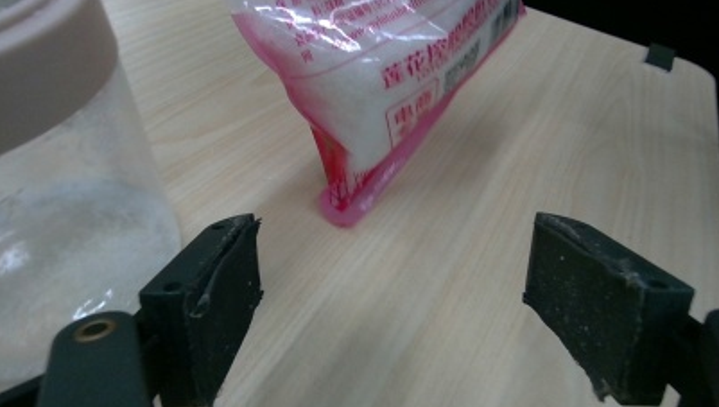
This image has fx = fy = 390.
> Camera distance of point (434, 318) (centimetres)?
Relative to the camera, point (434, 318) sits at a depth of 14.0 centimetres.
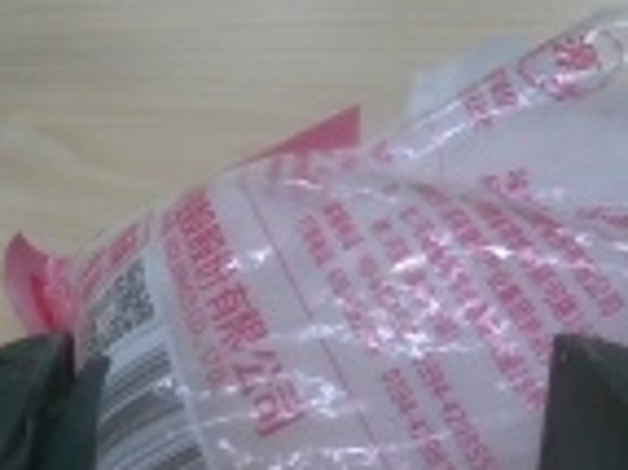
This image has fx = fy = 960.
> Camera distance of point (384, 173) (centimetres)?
Relative to the camera, point (384, 173) sits at a depth of 17.8 centimetres.
